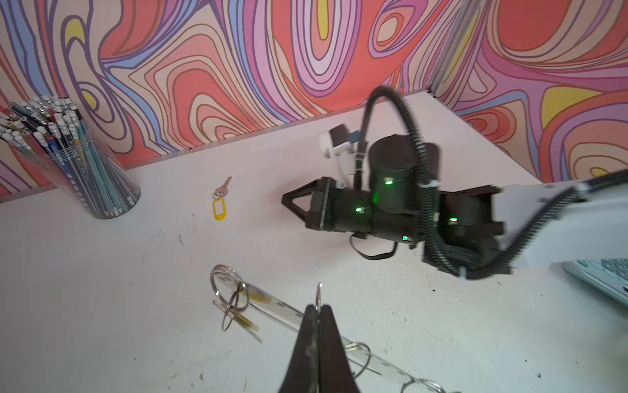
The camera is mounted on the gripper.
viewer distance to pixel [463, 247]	9.3 inches
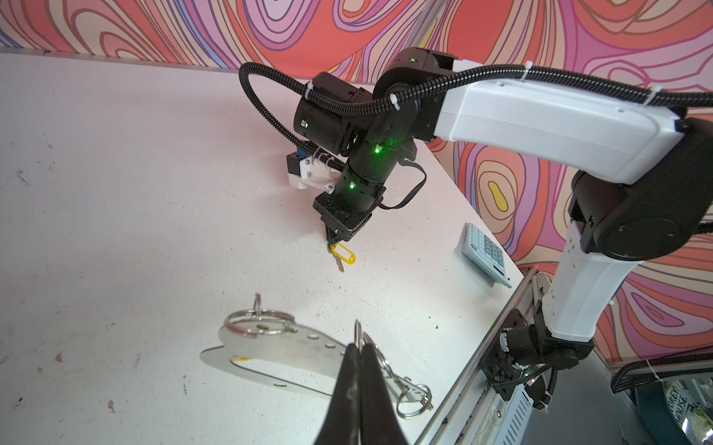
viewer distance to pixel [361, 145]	11.2 inches
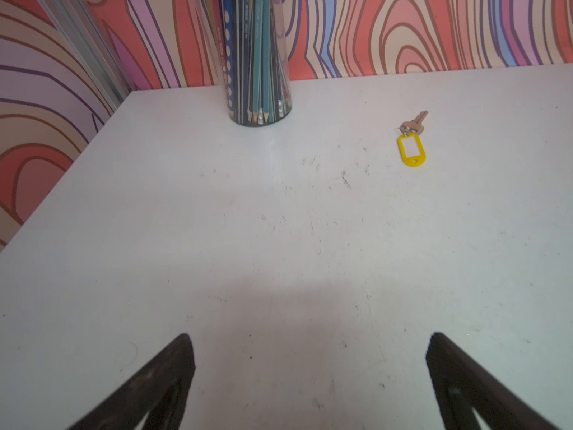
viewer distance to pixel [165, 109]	14.0 inches
